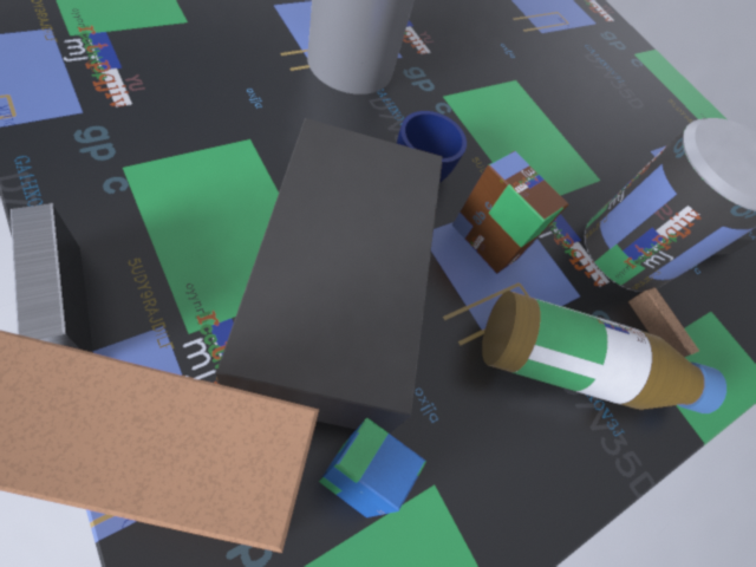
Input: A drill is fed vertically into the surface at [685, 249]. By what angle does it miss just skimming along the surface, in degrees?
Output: 0
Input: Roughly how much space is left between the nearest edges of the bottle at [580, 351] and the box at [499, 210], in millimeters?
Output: 31
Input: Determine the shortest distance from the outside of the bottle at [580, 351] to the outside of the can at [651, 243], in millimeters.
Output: 53
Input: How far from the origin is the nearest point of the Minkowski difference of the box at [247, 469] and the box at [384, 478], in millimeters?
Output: 16
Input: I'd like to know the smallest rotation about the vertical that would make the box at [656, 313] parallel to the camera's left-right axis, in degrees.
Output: 67
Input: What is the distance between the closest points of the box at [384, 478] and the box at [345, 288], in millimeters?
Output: 10
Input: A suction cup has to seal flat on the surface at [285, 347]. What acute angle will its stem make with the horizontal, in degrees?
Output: 90
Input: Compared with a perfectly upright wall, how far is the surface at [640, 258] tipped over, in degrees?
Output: 0
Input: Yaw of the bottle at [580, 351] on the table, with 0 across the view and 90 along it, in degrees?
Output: 12
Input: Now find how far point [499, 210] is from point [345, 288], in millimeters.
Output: 124
